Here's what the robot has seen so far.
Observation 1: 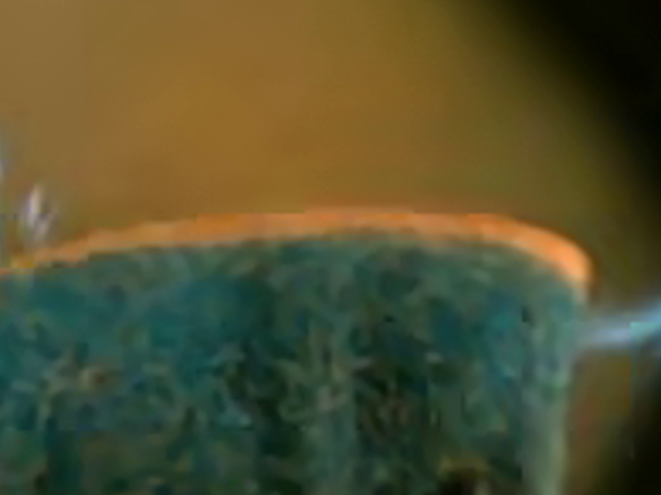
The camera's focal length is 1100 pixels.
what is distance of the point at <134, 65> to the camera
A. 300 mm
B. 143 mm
B. 143 mm

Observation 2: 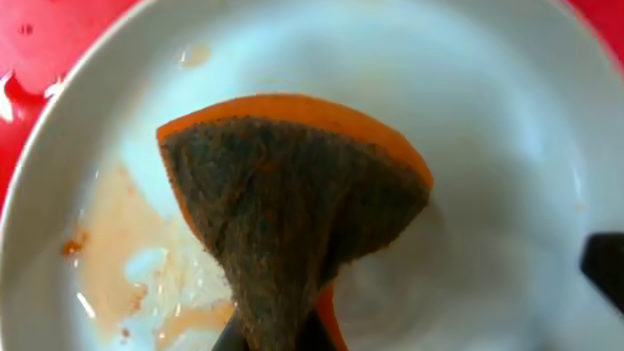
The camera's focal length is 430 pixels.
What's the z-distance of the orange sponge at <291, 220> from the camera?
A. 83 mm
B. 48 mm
A. 83 mm

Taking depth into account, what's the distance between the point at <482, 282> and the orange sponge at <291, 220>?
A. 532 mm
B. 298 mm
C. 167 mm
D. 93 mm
D. 93 mm

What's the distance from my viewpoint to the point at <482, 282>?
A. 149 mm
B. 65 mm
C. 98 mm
A. 149 mm

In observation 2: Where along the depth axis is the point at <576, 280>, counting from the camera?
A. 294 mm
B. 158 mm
B. 158 mm

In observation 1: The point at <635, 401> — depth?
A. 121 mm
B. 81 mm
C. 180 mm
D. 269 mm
C. 180 mm

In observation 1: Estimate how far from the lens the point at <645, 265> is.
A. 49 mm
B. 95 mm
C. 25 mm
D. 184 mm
D. 184 mm

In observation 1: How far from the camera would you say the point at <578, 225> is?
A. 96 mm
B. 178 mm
B. 178 mm

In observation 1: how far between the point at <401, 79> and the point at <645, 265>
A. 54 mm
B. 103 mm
A. 54 mm

